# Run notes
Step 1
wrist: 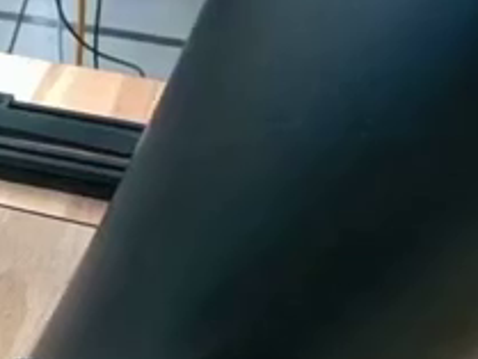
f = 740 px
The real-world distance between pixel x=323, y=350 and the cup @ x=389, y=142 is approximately 1.2 inches.
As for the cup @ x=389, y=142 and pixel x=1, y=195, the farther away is pixel x=1, y=195.
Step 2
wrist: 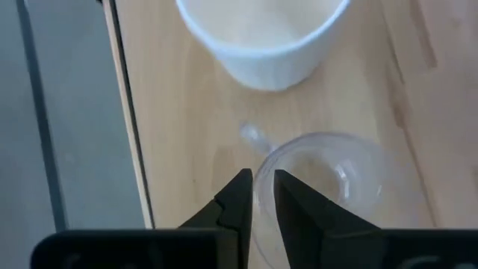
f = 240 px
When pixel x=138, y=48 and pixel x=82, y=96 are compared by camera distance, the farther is pixel x=82, y=96.
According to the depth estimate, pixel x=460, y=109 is 11.8 inches from the camera.
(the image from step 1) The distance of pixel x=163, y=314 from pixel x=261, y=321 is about 0.6 inches.
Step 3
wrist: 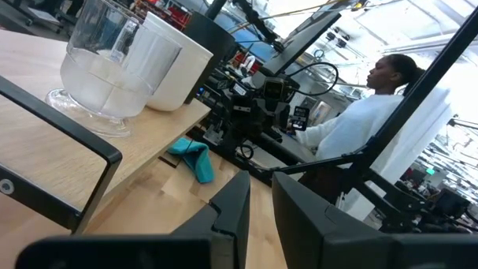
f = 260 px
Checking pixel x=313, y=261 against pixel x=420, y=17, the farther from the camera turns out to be pixel x=420, y=17.
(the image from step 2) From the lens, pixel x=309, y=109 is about 7.5 inches away.
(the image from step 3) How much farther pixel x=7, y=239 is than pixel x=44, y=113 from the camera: 3.3 inches.
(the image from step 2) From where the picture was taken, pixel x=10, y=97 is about 58.1 inches away.
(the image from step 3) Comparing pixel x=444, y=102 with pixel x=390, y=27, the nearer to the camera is pixel x=444, y=102.
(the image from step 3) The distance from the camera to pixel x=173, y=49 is 10.3 inches.
